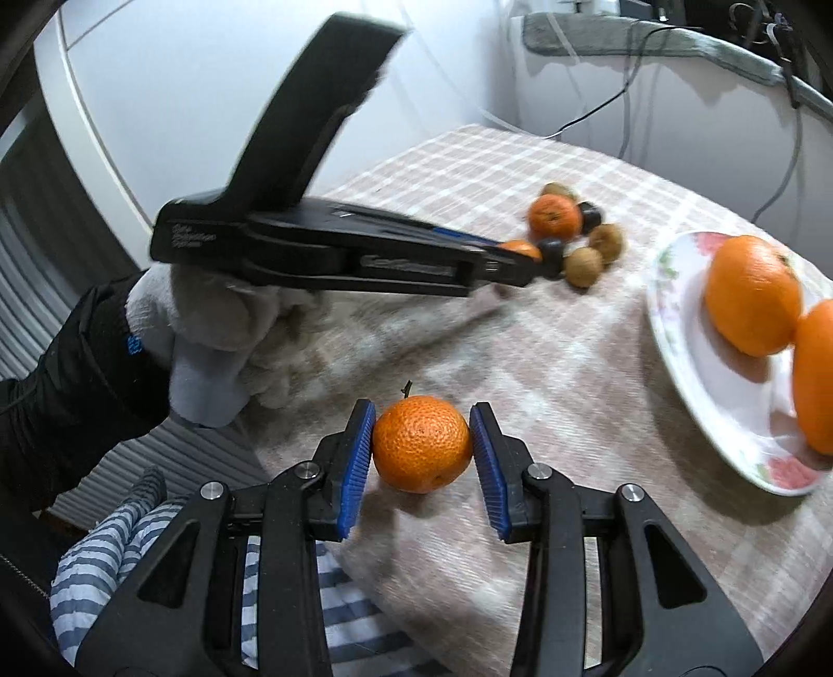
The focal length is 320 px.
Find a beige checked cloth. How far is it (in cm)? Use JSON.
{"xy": [568, 367], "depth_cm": 15.2}
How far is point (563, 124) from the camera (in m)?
0.44
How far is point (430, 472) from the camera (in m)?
0.10
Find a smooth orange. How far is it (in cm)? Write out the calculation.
Location: (420, 438)
Edge pixels: (374, 464), (466, 423)
Apparent span = sqrt((466 - 374)^2 + (464 - 423)^2) = 101 px
Physical span ≈ 3.5 cm
Depth = focal length * physical span / apparent span = 320 * 3.5 / 101 = 11.1 cm
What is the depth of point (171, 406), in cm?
13.7
